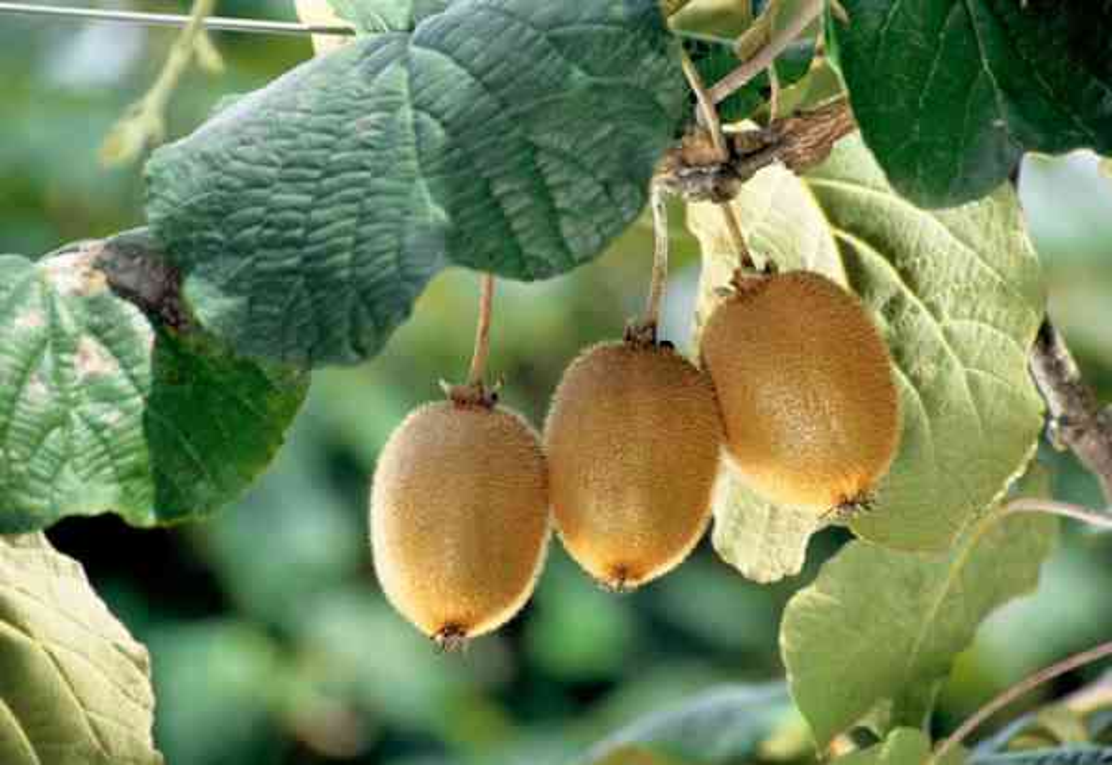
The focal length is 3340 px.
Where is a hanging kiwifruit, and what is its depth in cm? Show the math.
Pixel: (631, 452)
Edges: (619, 589), (657, 204)
Span in pixels = √((657 - 619)² + (589 - 204)²) = 387 px
Actual span ≈ 10.1 cm
Depth = focal length × actual span / span in pixels = 3340 × 10.1 / 387 = 87.2 cm
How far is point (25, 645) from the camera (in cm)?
95.3
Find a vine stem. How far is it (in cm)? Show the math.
Pixel: (657, 258)
Edges: (655, 326), (660, 189)
Span in pixels = √((660 - 655)² + (326 - 189)²) = 137 px
Actual span ≈ 3.8 cm
Depth = focal length × actual span / span in pixels = 3340 × 3.8 / 137 = 92.6 cm
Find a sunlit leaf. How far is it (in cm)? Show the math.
Pixel: (901, 621)
Edges: (794, 695), (1053, 519)
Span in pixels = √((1053 - 794)² + (695 - 519)²) = 313 px
Actual span ≈ 9.9 cm
Depth = focal length × actual span / span in pixels = 3340 × 9.9 / 313 = 105.6 cm
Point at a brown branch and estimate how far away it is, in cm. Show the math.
Pixel: (755, 152)
Edges: (662, 184), (853, 121)
Span in pixels = √((853 - 662)² + (184 - 121)²) = 201 px
Actual span ≈ 5.4 cm
Depth = focal length × actual span / span in pixels = 3340 × 5.4 / 201 = 89.7 cm
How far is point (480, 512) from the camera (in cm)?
86.8
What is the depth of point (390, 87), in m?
0.831
